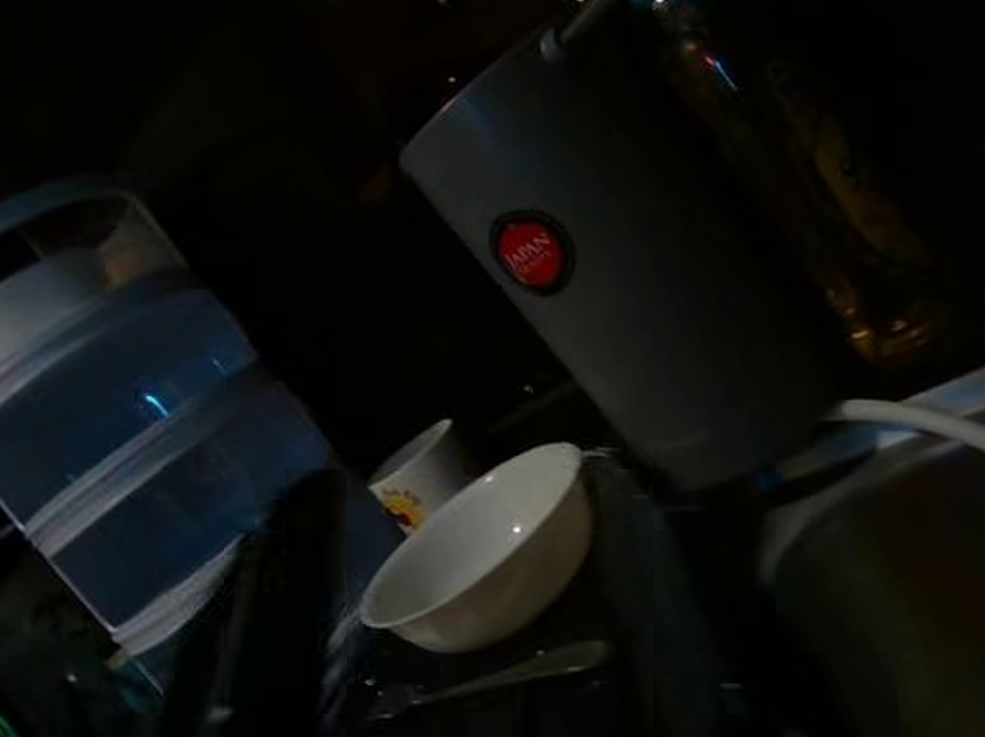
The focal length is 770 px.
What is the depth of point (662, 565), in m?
0.083
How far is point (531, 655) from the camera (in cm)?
39.1
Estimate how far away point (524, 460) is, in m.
0.512
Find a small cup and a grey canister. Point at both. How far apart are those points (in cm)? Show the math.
Small cup: pixel (420, 477), depth ≈ 59.1 cm
Grey canister: pixel (629, 284), depth ≈ 38.9 cm
Offset across the image ≈ 16.4 cm
Depth offset = 59.1 - 38.9 = 20.2 cm
Distance = sqrt(offset across the image^2 + depth offset^2) = sqrt(16.4^2 + 20.2^2) = 26.0 cm
